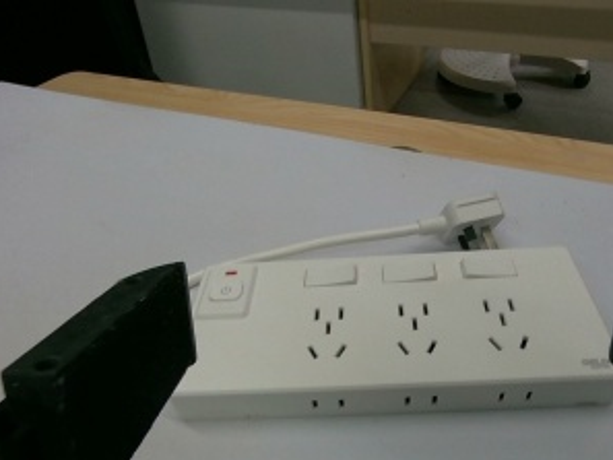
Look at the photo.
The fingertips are thirteen centimetres off the table.
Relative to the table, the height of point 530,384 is two centimetres.
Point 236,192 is zero centimetres above the table.
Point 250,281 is three centimetres above the table.
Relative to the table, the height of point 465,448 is zero centimetres.
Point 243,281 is three centimetres above the table.
